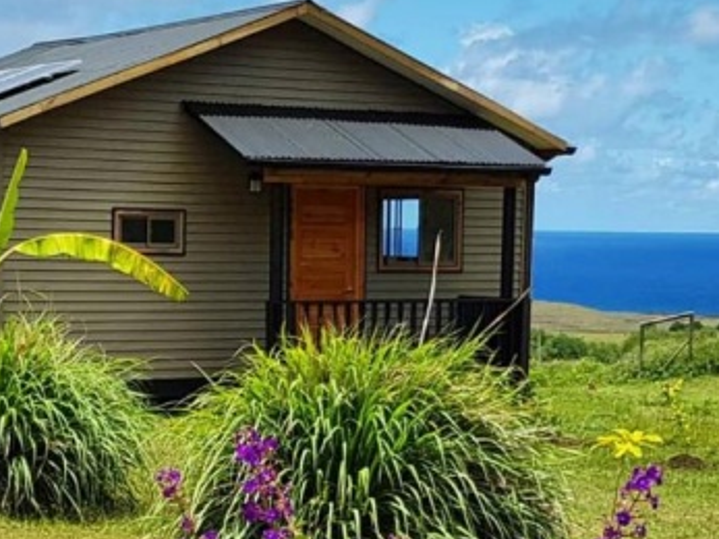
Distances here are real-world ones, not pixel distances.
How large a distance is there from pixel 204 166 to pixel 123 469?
278 inches

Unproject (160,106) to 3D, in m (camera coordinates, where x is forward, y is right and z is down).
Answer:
(16.87, -2.18, -1.78)

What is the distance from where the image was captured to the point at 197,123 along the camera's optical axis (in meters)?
17.1

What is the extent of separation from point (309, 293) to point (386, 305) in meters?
1.11

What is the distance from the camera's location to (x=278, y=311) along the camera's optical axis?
54.2ft

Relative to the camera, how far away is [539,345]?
3522cm

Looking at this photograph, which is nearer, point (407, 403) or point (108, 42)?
point (407, 403)

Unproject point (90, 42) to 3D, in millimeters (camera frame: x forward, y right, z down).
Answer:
(22019, -3857, -3255)

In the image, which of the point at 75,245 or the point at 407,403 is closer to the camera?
the point at 407,403

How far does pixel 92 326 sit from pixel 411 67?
499cm

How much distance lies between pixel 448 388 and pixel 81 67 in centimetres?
1009

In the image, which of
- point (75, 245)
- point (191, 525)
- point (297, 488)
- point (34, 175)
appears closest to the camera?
point (191, 525)

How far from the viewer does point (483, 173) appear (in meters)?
17.6

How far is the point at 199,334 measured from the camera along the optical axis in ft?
57.0

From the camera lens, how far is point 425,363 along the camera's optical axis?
8898 mm

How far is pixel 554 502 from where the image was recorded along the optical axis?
9.05m

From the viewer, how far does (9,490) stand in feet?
33.5

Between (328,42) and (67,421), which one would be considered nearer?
(67,421)

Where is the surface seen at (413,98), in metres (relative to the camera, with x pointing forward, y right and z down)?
(19.00, 0.65, -2.08)

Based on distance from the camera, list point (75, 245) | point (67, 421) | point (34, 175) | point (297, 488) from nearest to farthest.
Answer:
point (297, 488) → point (67, 421) → point (75, 245) → point (34, 175)

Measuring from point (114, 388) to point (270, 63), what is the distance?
7.48 metres

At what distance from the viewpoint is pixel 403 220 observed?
18852 millimetres

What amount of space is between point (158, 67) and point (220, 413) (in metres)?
7.79
